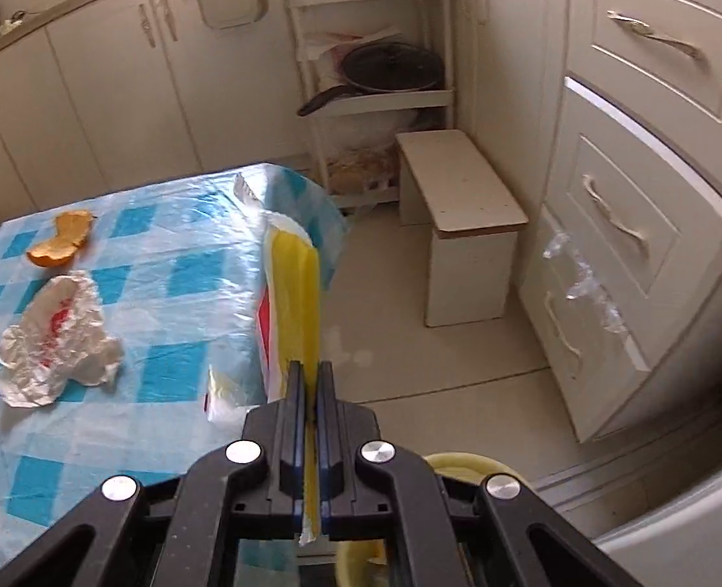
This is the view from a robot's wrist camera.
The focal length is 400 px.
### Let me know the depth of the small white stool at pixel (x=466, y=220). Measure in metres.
About 0.648 metres.

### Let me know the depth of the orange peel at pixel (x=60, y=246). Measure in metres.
About 0.392 metres.

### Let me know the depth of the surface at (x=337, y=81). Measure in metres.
About 0.938 metres.

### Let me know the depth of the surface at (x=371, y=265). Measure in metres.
About 0.953 metres.

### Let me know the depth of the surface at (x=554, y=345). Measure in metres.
About 0.621 metres.

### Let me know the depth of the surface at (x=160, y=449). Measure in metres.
About 0.230 metres.

